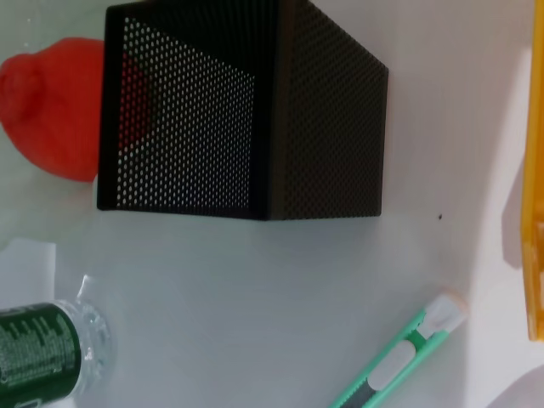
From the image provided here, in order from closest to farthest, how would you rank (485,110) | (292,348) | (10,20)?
(485,110) → (292,348) → (10,20)

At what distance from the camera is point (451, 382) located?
0.230 meters

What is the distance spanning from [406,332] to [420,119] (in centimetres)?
9.7

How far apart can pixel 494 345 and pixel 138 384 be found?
0.209 m

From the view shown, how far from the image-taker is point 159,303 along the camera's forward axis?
31.3 cm

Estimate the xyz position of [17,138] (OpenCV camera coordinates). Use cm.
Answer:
(-14.6, -3.8, 29.2)

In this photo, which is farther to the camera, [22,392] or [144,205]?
[22,392]

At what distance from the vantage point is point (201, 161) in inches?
9.29

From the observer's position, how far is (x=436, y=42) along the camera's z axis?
23.8cm

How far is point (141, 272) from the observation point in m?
0.320

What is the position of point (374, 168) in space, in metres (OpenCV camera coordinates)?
(0.044, -0.017, 0.234)

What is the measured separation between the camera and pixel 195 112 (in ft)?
0.755

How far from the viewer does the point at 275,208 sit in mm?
155

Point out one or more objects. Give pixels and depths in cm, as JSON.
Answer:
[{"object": "knife", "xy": [399, 358], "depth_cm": 22.9}, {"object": "pen holder", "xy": [247, 119], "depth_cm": 26.9}]

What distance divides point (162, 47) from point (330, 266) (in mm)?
130

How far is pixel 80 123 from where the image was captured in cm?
27.9

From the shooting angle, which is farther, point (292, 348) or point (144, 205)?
point (292, 348)

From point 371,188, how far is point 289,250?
6.2 cm
